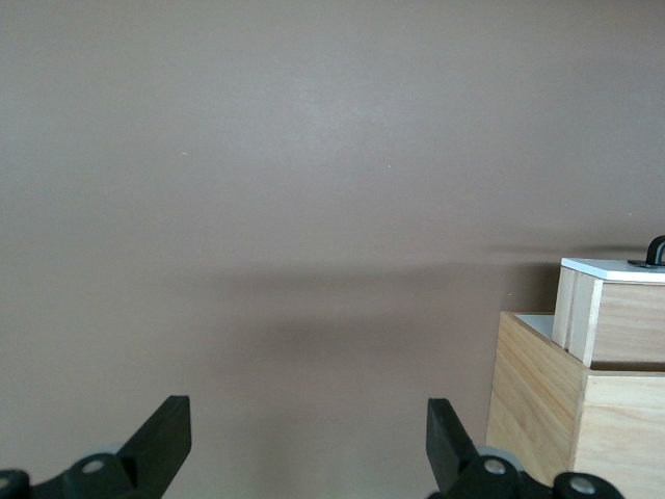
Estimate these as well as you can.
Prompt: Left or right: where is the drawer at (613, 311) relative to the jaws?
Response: right

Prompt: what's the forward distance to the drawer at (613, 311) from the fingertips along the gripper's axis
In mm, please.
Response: 267

